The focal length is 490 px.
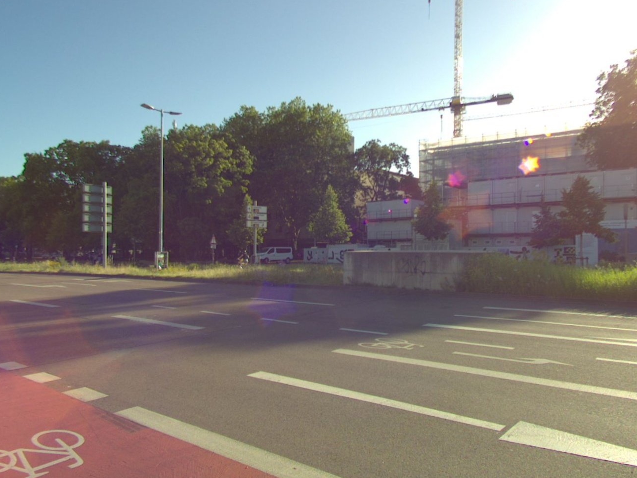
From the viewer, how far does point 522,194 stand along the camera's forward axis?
1899 inches

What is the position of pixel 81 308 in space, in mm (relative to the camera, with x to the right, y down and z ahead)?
(-5672, 1611, 11728)

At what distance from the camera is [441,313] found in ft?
32.5

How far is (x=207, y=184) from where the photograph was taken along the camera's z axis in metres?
58.4

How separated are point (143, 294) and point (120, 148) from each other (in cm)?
6816

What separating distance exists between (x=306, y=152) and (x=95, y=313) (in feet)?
219

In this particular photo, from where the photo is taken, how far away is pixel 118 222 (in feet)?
181

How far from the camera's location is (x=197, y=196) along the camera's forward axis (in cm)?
5780

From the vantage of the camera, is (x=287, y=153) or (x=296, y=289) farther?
(x=287, y=153)

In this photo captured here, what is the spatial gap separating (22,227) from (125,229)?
29.9 metres

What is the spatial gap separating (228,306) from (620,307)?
27.9 ft

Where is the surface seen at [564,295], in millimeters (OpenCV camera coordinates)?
(5741, 1289, 11583)

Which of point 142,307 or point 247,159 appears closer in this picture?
point 142,307

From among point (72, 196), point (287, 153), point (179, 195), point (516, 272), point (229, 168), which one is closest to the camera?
point (516, 272)

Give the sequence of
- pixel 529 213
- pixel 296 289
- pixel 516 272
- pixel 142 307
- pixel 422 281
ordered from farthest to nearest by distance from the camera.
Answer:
pixel 529 213, pixel 296 289, pixel 422 281, pixel 516 272, pixel 142 307

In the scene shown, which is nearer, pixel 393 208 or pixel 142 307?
pixel 142 307

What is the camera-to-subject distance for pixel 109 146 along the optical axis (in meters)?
74.8

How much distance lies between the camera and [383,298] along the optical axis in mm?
12739

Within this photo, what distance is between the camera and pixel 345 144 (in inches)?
3132

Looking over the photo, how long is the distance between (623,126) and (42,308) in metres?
57.9

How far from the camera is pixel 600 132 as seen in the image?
5715 centimetres

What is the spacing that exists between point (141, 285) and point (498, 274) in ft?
41.2

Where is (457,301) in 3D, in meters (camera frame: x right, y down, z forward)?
(3.36, 1.46, 12.01)
